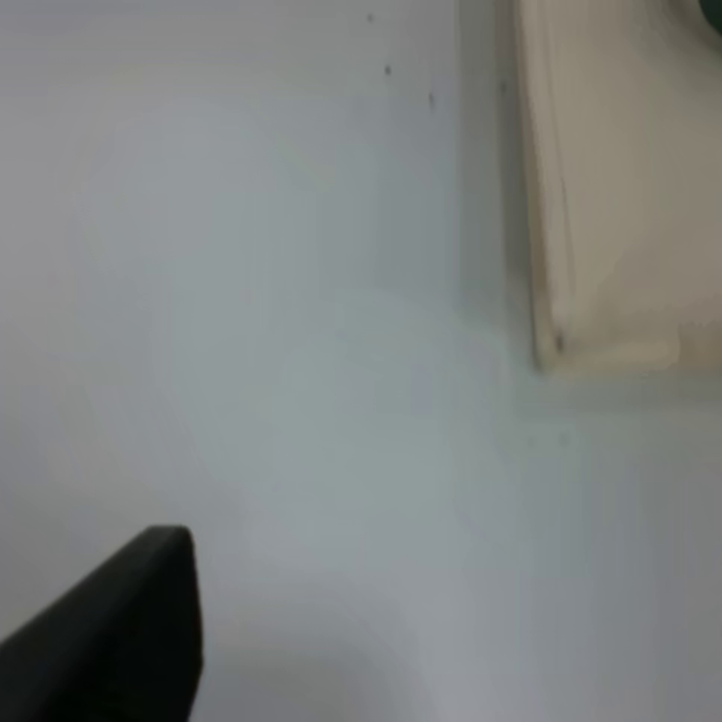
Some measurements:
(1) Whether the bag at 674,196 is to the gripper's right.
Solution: yes
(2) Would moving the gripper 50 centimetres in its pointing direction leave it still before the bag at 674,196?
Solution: no
